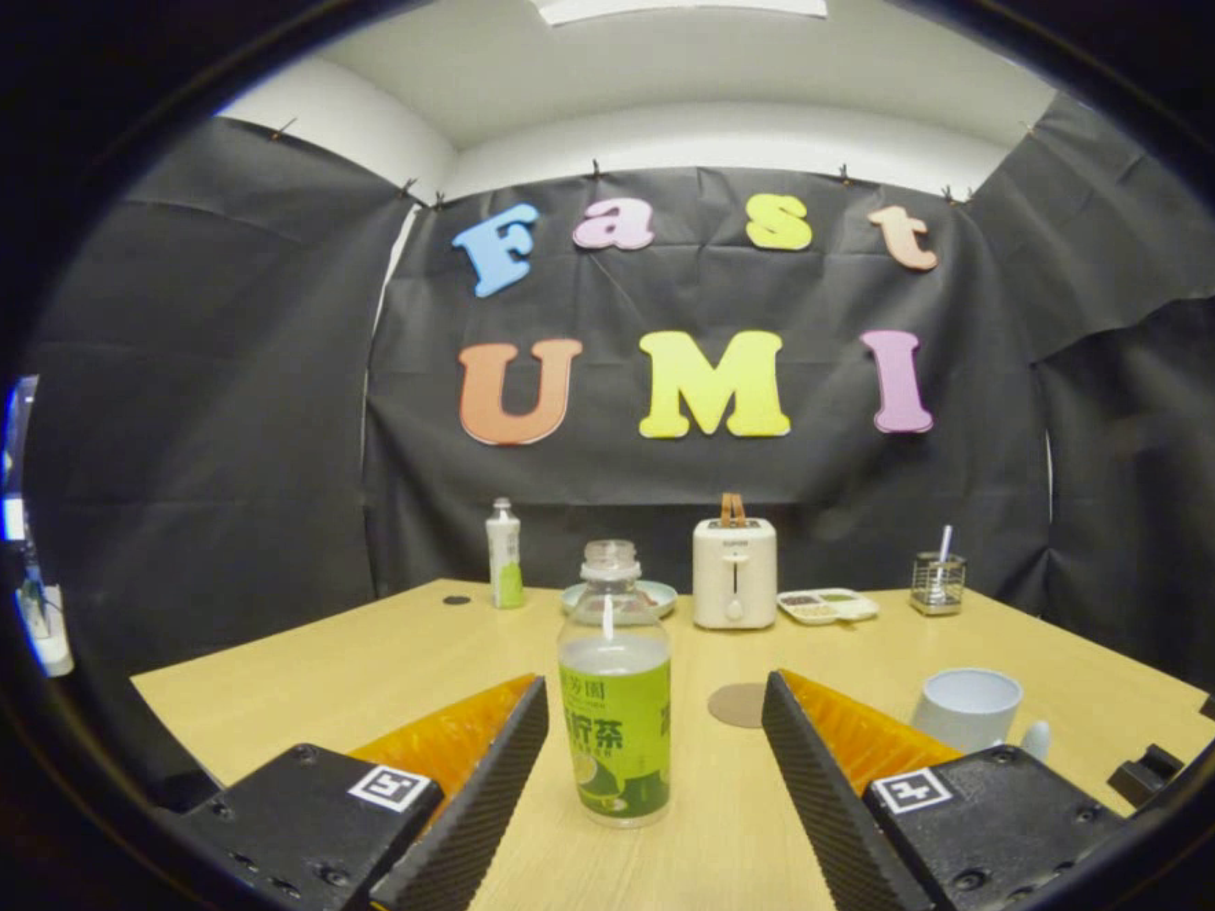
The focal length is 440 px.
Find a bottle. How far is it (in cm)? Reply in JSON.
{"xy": [613, 643], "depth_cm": 19.2}
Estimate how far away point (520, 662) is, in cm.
46.5
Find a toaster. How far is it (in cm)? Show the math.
Position in the image: (736, 544)
Opposite edges: (693, 572), (775, 572)
Apparent size = 775 - 693 = 82 px
True size ~ 11.5 cm
Depth = focal length * true size / apparent size = 440 * 11.5 / 82 = 61.7 cm
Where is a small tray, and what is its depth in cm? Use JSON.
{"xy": [821, 606], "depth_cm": 63.6}
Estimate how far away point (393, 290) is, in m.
0.894
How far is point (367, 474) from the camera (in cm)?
87.7
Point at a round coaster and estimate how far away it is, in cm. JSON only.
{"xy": [736, 702], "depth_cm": 37.5}
